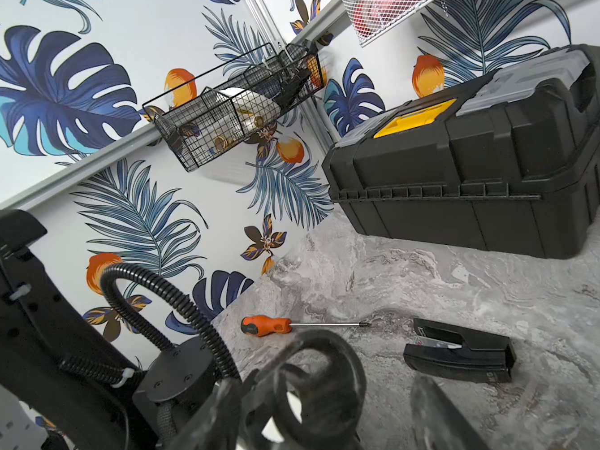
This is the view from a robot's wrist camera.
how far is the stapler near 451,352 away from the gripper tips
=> 255mm.
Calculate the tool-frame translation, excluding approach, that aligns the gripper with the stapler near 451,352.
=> Right by 123mm, then down by 158mm.
